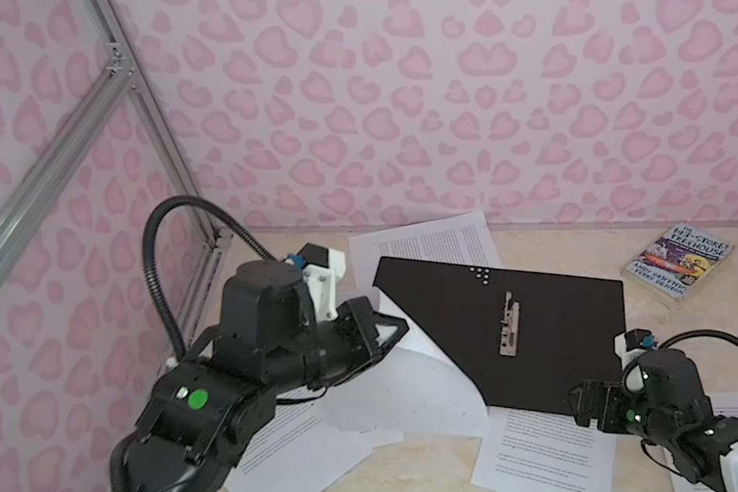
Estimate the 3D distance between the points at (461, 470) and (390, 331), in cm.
35.2
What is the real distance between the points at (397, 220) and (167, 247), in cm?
45.9
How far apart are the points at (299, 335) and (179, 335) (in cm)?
10.5
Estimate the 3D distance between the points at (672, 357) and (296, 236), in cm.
82.5
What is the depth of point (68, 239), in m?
0.851
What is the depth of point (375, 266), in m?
1.166
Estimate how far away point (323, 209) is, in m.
1.230
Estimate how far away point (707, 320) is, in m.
1.085
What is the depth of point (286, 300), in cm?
49.3
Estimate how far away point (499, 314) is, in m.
1.086
